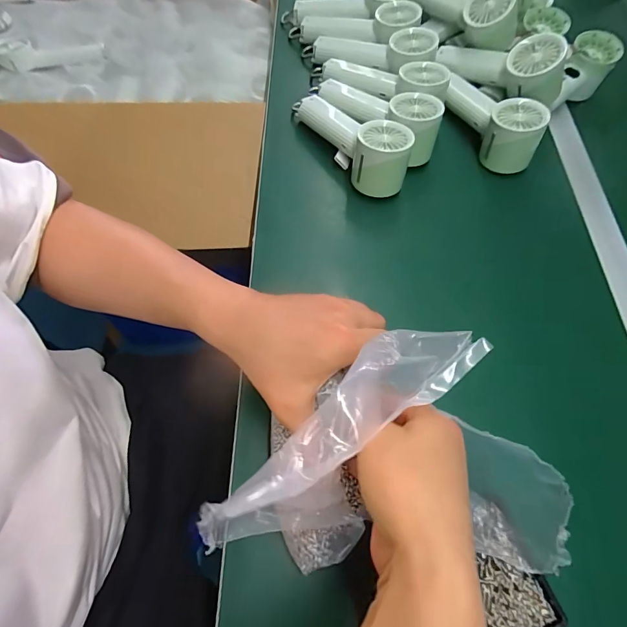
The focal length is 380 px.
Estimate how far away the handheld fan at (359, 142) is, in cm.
45.3
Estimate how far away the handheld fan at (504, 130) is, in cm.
48.3
